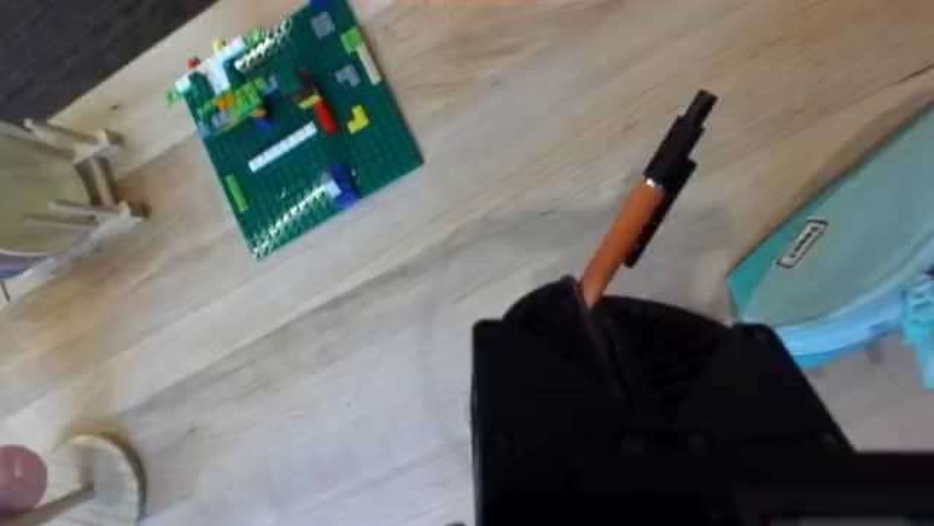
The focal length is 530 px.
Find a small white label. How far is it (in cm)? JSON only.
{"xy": [796, 250], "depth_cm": 31.1}
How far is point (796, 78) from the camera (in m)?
0.349
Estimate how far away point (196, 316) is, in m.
0.447
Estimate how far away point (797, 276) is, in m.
0.299
